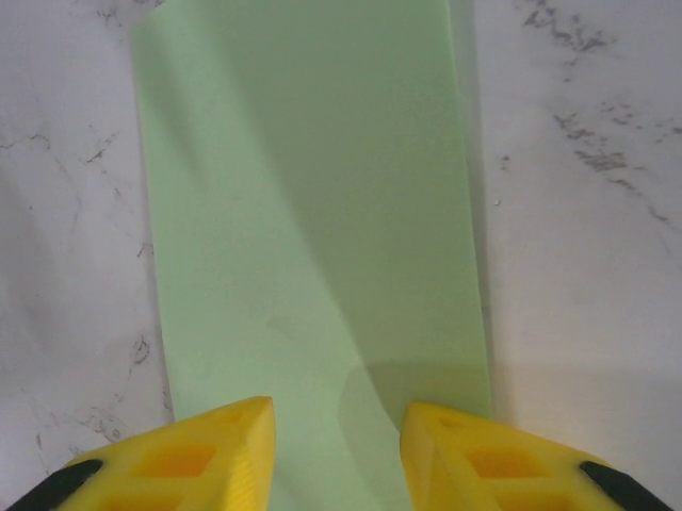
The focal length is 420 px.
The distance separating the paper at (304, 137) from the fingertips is 6.5 centimetres.
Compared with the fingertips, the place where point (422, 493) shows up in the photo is lower.
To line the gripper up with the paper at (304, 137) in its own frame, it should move 0.9 centimetres left and 5.7 centimetres up.
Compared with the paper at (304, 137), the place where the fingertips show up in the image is lower.
